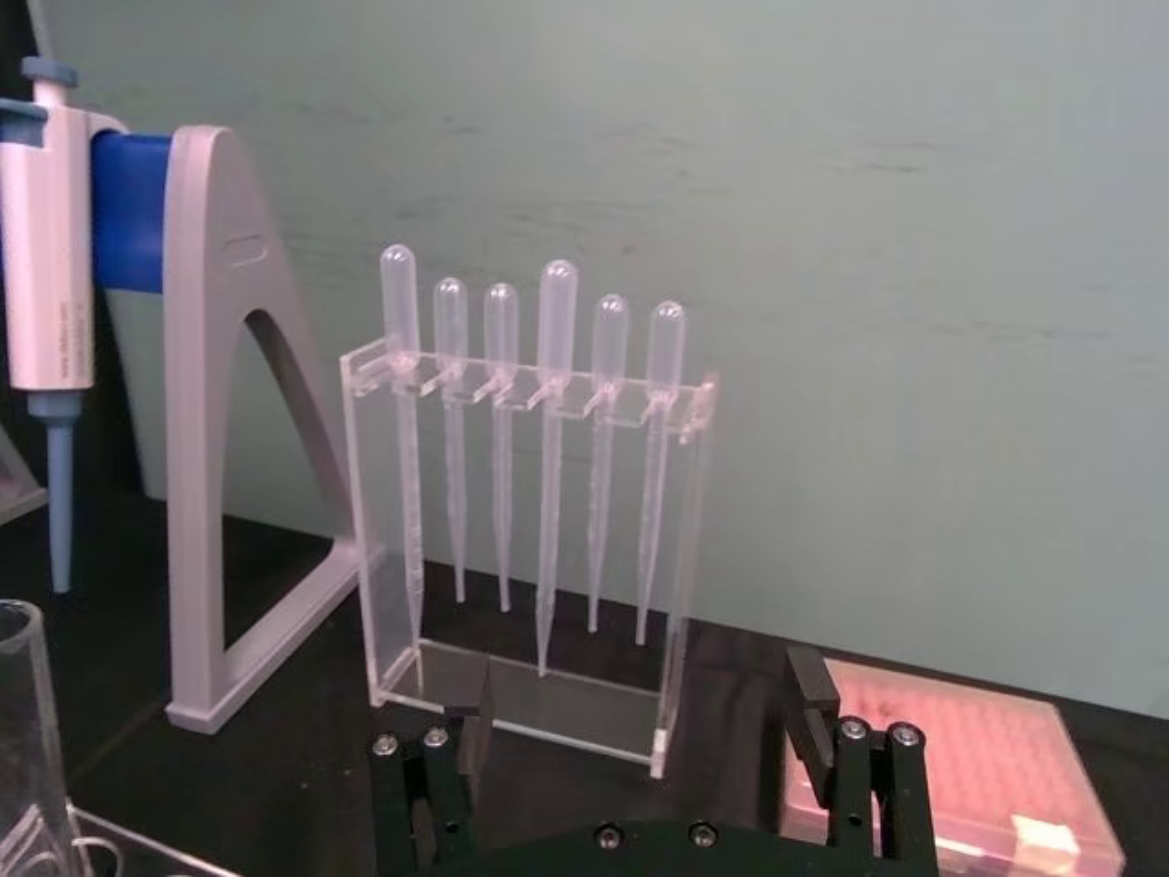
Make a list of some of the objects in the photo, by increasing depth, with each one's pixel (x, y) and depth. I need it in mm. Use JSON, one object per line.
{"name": "pink pipette tip box", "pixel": [1012, 795], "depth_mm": 277}
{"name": "plastic transfer pipette", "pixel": [667, 327], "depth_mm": 278}
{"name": "plastic transfer pipette", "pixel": [610, 316], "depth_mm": 284}
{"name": "plastic transfer pipette", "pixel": [558, 287], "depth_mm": 286}
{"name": "white blue micropipette", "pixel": [44, 143], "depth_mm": 296}
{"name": "plastic transfer pipette", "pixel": [501, 306], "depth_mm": 296}
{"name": "plastic transfer pipette", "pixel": [397, 265], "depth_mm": 297}
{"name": "plastic transfer pipette", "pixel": [450, 302], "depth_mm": 300}
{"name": "grey pipette stand", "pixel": [227, 267], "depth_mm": 321}
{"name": "clear acrylic rack", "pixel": [399, 497], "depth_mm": 346}

